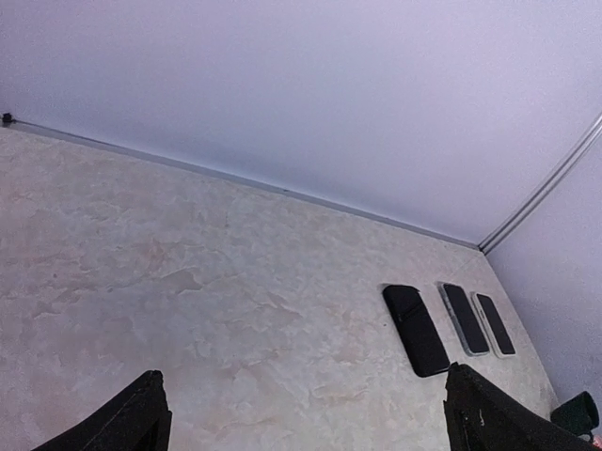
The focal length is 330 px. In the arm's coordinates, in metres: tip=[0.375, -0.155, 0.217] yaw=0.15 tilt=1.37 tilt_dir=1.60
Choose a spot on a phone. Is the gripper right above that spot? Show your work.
Phone: at (417, 331)
Going straight down, the gripper lands: below the picture
Offset right in the picture ~ 0.292 m
Offset up in the picture ~ 0.207 m
Picture right, in the arm's axes = (cos(yaw), sin(yaw)) = (cos(0.15), sin(0.15)) = (0.989, 0.149)
Picture up, in the arm's axes = (-sin(yaw), cos(yaw)) = (-0.149, 0.989)
Move = offset right * picture right + offset up * picture up = 0.292 * (0.989, 0.149) + 0.207 * (-0.149, 0.989) = (0.258, 0.248) m
New position = tip + move = (0.375, -0.155) + (0.258, 0.248) = (0.633, 0.093) m
Length of the move = sqrt(0.258**2 + 0.248**2) = 0.358 m
Lined up (within 0.02 m)? 0.358 >= 0.02, so no
